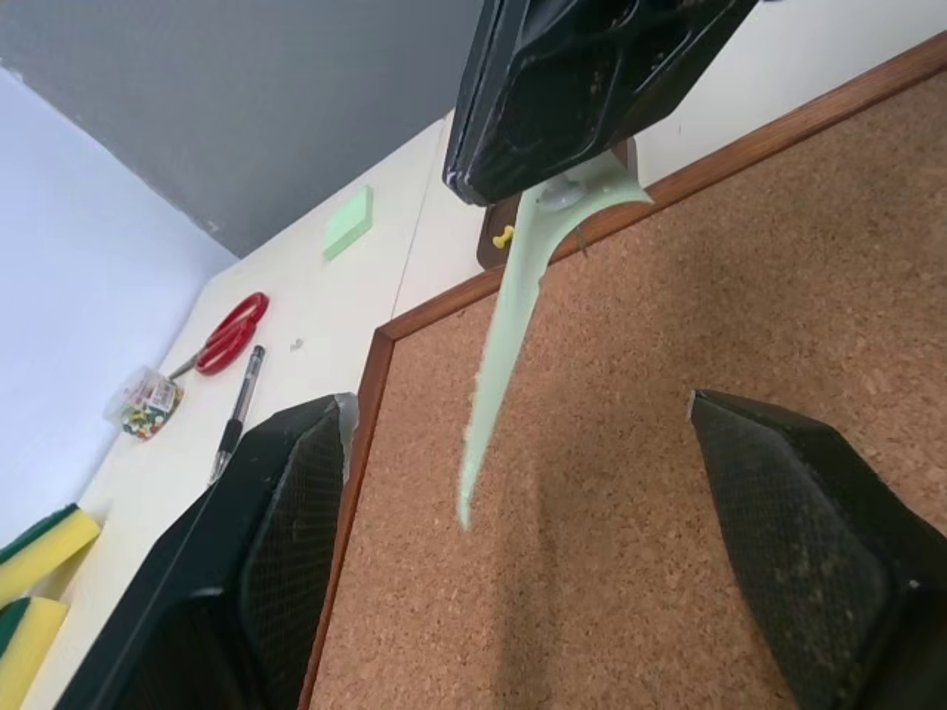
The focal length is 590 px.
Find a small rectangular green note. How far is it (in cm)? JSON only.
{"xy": [349, 222], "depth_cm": 50.5}
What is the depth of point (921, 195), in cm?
16.6
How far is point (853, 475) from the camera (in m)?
0.067
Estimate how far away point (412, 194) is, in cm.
46.9
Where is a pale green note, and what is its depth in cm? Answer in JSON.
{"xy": [530, 247], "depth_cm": 9.6}
